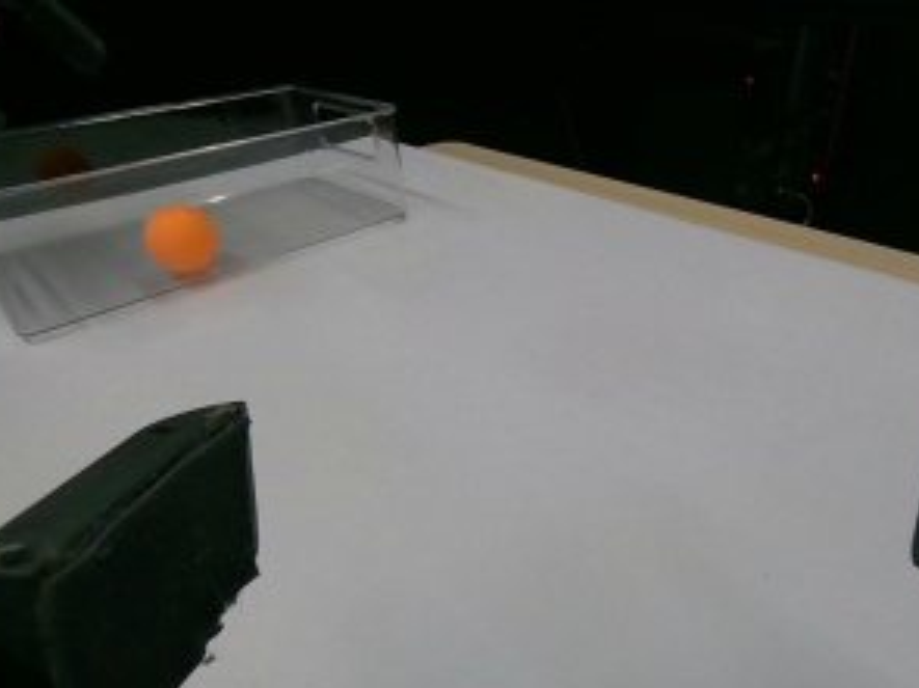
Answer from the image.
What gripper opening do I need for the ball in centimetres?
3.9
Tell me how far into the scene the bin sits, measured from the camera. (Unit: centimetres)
43.0
